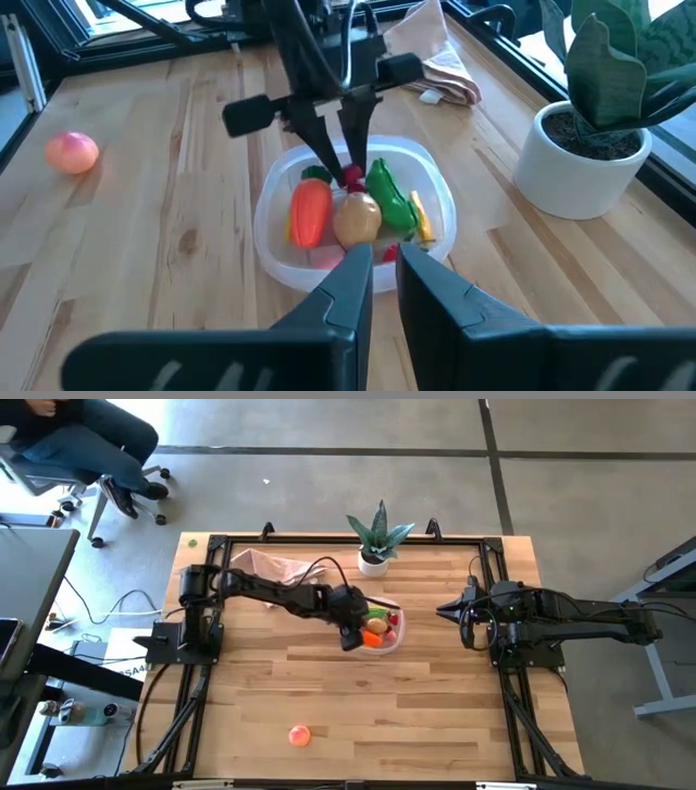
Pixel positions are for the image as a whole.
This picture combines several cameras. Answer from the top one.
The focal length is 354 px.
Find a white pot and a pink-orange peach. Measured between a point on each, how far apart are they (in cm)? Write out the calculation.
White pot: at (575, 179), depth ≈ 32.5 cm
Pink-orange peach: at (71, 153), depth ≈ 43.1 cm
Gap in the image plane ≈ 55.3 cm
Depth gap = 43.1 - 32.5 = 10.6 cm
Straight-line distance = sqrt(gap in the image plane^2 + depth gap^2) = sqrt(55.3^2 + 10.6^2) = 56.3 cm
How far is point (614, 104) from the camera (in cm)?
27.1
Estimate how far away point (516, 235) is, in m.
0.351
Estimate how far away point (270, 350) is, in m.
0.035
